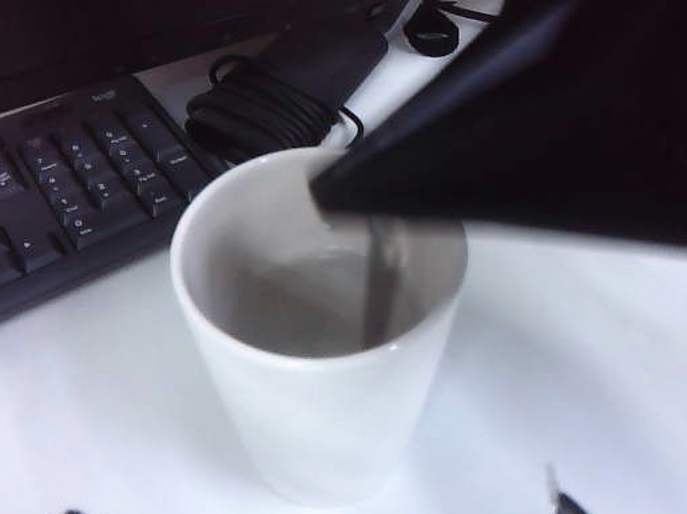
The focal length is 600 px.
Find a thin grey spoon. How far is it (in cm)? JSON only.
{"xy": [377, 285], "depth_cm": 22.8}
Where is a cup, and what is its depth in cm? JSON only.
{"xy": [326, 398], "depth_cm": 16.1}
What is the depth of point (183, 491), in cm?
25.2
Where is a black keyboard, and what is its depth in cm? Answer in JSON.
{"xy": [32, 210], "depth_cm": 31.0}
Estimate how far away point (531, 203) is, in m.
0.129
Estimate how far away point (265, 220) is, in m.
0.201
